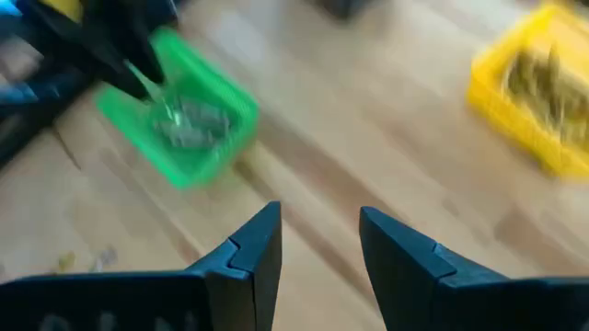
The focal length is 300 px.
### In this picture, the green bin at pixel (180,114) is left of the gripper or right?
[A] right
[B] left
[B]

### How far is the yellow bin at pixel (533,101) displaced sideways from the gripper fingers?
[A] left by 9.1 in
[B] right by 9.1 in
[B]

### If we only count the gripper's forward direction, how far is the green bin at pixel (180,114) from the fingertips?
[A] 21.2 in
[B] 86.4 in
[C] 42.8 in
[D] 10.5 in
[D]

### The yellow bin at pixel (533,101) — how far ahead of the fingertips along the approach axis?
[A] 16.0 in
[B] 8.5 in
[B]

